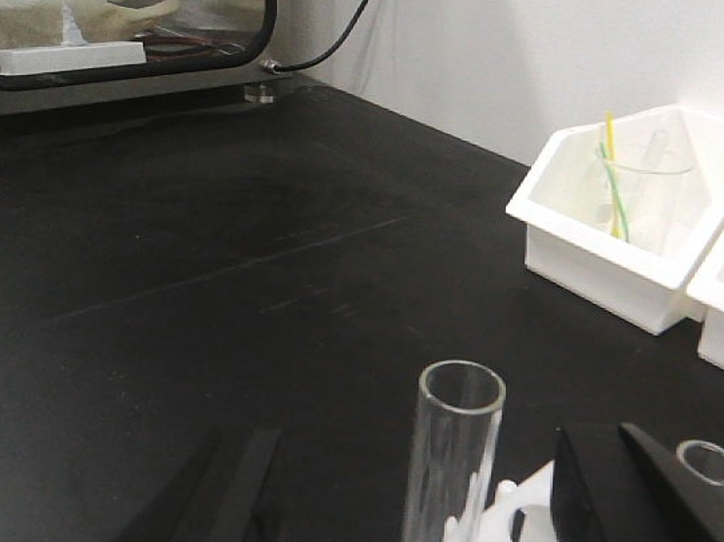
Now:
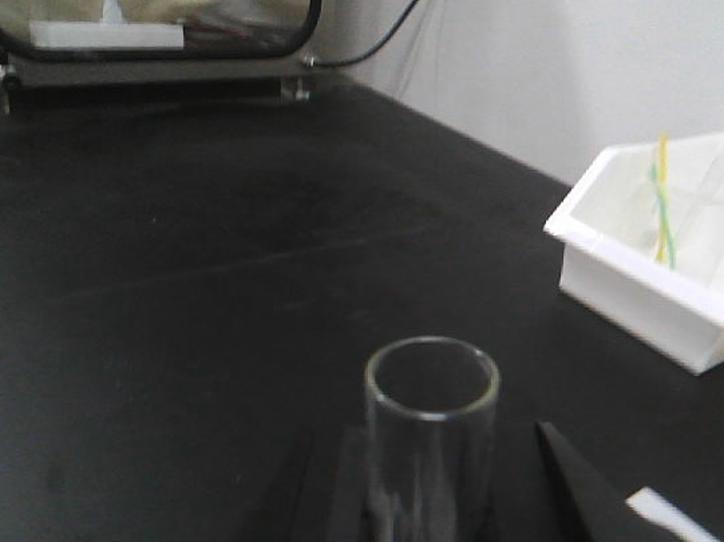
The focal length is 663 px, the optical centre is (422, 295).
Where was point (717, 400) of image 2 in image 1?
[675, 357]
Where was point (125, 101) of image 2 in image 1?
[93, 121]
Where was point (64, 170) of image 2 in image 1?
[44, 195]
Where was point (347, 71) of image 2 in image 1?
[308, 72]
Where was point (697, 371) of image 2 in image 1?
[655, 332]
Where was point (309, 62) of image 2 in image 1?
[270, 67]
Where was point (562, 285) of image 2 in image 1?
[528, 264]
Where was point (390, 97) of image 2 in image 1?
[351, 94]
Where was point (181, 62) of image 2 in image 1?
[145, 78]
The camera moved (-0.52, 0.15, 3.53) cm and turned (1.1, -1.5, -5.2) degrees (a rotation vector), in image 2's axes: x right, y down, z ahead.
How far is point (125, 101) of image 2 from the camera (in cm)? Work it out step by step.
In image 1: (93, 121)
Lens distortion: small
With the camera's turn undone = (93, 121) rotated by (-1.1, 1.5, 5.2) degrees = (132, 109)
Disparity in y = 109 - 101 = 8 px, too small to triangulate
Estimated depth: about 80.8 cm
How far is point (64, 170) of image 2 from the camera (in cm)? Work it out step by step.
In image 1: (44, 195)
Lens distortion: small
With the camera's turn undone = (44, 195) rotated by (-1.1, 1.5, 5.2) degrees = (78, 177)
Disparity in x = 78 - 64 = 14 px
Pixels from centre = 78 - 422 = -344 px
Depth = (focal length * move right - pixels from centre * move ahead) / disparity = (663 * (-0.52) - (-344) * 3.53) / 14 = (-344.76 - (-1214.32)) / 14 = 869.56 / 14 = 62.1 cm
